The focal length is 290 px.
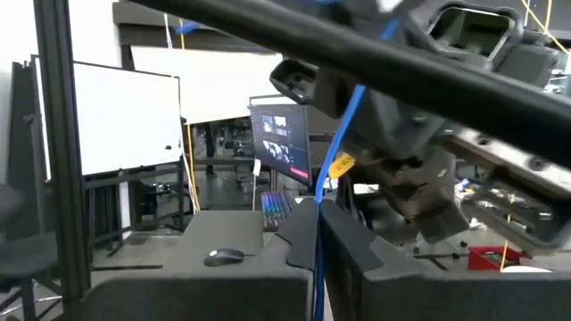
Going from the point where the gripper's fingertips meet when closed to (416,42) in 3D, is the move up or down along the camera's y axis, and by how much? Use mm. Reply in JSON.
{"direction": "up", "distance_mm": 68}

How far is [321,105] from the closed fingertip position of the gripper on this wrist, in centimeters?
7.3

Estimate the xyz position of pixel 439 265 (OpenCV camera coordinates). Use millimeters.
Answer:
(1489, 1041, 2864)

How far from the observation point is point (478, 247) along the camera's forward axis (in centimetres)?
289.4

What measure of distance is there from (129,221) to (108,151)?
0.87 meters

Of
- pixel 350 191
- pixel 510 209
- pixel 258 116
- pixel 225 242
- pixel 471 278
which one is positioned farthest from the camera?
pixel 258 116

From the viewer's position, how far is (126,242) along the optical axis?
3035 mm

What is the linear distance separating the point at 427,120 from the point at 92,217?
303.3 centimetres

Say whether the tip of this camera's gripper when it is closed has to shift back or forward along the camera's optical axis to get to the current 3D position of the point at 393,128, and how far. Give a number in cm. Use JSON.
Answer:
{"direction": "forward", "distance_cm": 2.6}

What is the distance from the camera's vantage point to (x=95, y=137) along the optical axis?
7.863 ft

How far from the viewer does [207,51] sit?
3.16 m

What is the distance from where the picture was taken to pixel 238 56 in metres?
3.24

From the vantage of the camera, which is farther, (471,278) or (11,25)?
(11,25)

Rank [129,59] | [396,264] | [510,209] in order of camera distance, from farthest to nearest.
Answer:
1. [129,59]
2. [510,209]
3. [396,264]

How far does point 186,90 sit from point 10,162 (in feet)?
5.33

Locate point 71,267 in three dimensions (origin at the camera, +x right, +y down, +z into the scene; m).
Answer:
(-0.388, 0.187, 0.503)

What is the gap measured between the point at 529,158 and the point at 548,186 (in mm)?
13

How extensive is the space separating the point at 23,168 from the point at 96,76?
88.4 centimetres

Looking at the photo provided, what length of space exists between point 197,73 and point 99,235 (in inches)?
74.56

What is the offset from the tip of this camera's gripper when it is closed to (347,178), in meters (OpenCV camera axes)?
(0.040, -0.003, 0.146)

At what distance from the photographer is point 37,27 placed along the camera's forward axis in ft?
1.44

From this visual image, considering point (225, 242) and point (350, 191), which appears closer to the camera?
point (350, 191)

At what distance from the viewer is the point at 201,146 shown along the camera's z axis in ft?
11.77

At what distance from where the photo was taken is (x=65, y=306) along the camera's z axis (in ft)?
1.68

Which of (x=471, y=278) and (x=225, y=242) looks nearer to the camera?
(x=471, y=278)

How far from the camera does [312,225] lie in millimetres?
80

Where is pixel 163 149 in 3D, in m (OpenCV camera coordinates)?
(-1.317, -0.126, 2.971)
